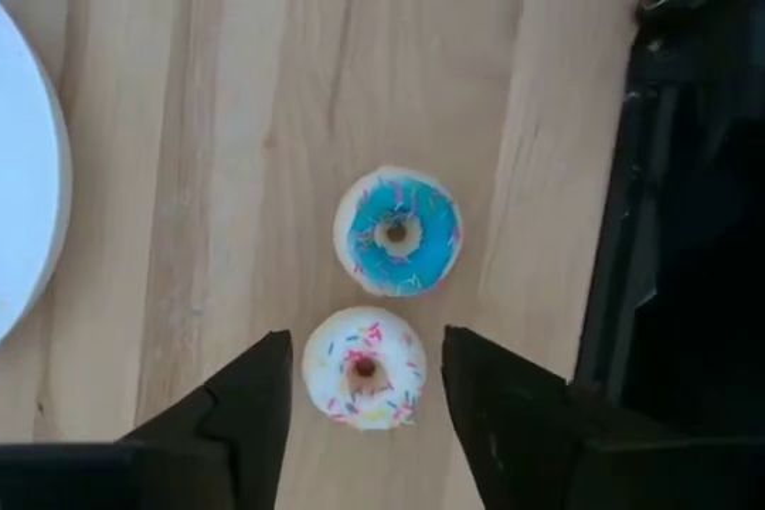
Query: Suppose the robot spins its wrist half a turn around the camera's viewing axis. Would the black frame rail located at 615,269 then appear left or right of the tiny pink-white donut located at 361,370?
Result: Left
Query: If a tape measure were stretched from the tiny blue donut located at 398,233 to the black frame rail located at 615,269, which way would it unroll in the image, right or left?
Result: Right
